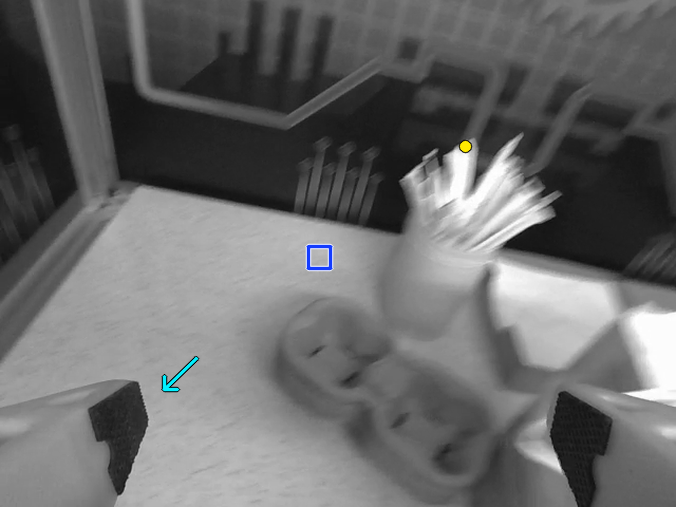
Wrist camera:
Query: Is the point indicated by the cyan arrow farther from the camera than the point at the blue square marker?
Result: No
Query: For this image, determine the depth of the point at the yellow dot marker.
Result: 0.487 meters
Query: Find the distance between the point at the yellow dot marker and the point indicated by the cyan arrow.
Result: 0.428 meters
